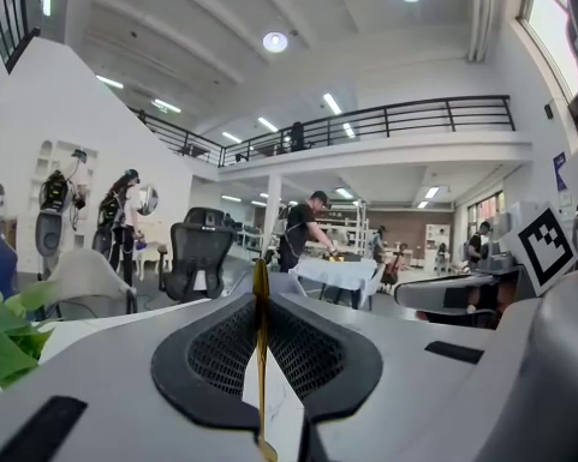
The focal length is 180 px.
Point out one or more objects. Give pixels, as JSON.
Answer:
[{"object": "thin golden spoon", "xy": [260, 379]}]

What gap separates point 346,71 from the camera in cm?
342.5

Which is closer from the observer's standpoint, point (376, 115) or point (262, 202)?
point (376, 115)

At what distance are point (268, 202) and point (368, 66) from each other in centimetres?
406.3

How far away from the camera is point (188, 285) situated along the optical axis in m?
1.250

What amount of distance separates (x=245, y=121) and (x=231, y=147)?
1.730 meters

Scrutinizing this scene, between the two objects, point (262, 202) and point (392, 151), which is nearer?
point (392, 151)

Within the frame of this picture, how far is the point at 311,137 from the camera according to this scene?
405.5 cm

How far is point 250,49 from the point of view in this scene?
3546mm

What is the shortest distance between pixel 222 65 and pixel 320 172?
445.5 cm

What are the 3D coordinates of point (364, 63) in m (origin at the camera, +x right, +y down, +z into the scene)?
(1.983, -3.838, 3.155)

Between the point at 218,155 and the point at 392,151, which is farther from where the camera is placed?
the point at 218,155

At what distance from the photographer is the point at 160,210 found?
2.774 meters

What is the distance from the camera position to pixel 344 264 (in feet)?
6.129

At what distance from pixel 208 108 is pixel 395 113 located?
6365 millimetres

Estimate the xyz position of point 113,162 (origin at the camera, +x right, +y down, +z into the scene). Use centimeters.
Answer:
(-269.7, -100.2, 189.0)

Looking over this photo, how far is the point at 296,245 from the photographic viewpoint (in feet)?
7.099

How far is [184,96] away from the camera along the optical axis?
15.417 feet
